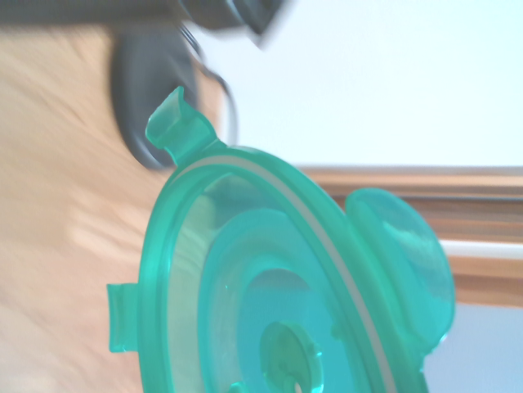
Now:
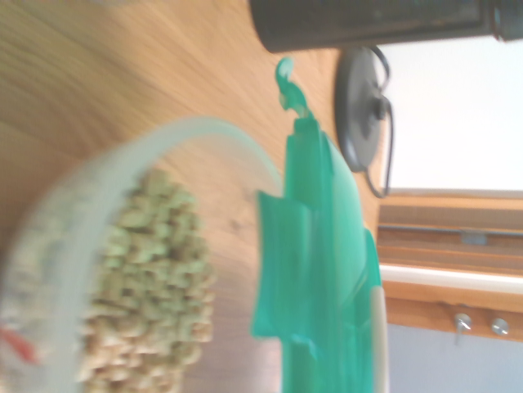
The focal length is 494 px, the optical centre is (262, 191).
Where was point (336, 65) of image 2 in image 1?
[112, 44]
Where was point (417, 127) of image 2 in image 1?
[264, 102]
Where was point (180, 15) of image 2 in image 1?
out of view
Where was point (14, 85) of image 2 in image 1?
out of view
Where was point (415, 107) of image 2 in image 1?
[255, 82]
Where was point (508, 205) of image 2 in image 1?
[376, 175]
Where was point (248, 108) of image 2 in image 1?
out of view
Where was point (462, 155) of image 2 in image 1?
[318, 130]
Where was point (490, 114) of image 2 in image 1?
[333, 88]
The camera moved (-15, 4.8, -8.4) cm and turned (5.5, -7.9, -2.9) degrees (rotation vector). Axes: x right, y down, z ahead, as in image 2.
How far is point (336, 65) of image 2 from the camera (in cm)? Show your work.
In image 1: (112, 44)
Lens distortion: small
With the camera's turn undone = (112, 44) rotated by (-5.5, 7.9, 2.9) degrees = (192, 93)
Parallax in x = 192 - 336 = -144 px
Pixels from centre = 192 - 262 = -70 px
Depth = (focal length · move right - pixels from centre · move ahead) / parallax = (494 · (-15) - (-70) · (-8.4)) / (-144) = (-7410 - 588) / (-144) = -7998 / (-144) = 55.5 cm
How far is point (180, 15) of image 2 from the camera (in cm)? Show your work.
In image 1: out of view, so can't triangulate
Estimated depth ≈ 30.9 cm
